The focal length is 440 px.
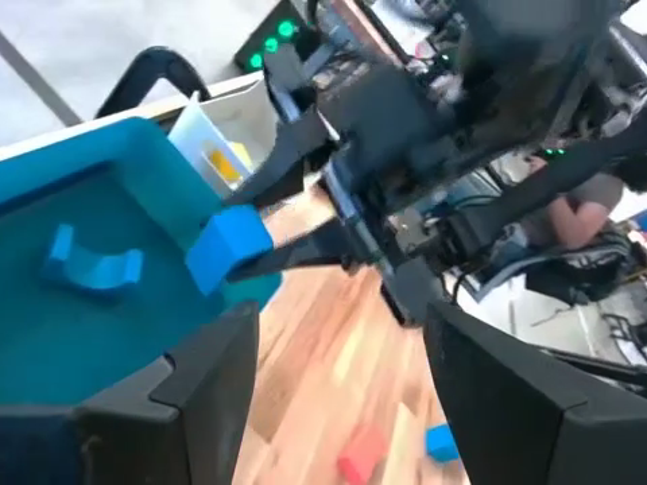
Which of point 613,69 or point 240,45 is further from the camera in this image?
point 240,45

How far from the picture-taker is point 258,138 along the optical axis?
1.951ft

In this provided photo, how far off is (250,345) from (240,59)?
309.2 centimetres

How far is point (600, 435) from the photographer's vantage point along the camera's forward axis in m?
0.05

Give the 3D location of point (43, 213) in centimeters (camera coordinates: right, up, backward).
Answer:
(-20.9, 2.2, -31.8)

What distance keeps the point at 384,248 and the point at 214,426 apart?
0.20 meters

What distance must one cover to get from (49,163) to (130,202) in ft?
0.30

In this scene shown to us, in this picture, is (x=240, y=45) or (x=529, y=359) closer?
(x=529, y=359)

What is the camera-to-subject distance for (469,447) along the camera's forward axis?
84mm

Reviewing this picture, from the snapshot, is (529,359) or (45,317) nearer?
(529,359)

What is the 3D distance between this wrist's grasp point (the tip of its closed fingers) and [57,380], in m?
0.24

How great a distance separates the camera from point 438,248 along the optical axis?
0.27 meters

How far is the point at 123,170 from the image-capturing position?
1.270 feet

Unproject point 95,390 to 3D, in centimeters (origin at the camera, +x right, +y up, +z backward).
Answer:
(-15.1, -9.8, -28.1)

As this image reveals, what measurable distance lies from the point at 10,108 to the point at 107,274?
1.32 metres

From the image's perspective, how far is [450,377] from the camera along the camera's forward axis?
91 mm

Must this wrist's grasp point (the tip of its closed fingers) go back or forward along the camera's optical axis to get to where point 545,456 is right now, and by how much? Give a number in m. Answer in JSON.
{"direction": "back", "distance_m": 0.048}

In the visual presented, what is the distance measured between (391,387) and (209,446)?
49.9 cm

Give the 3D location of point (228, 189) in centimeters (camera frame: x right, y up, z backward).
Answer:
(-9.2, 5.1, -42.1)

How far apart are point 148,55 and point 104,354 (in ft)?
1.12

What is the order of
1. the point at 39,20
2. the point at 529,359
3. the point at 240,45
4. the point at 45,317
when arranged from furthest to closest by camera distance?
the point at 240,45 > the point at 39,20 > the point at 45,317 > the point at 529,359

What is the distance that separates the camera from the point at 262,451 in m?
0.35

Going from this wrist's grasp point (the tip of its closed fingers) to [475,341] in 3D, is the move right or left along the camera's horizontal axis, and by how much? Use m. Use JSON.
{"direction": "right", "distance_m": 0.021}

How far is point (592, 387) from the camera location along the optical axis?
6.5 cm

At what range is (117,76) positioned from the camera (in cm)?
169.3

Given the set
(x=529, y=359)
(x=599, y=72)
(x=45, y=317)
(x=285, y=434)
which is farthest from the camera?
(x=285, y=434)

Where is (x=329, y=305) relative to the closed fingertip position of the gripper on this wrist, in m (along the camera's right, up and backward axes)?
(0.000, -0.056, -0.422)
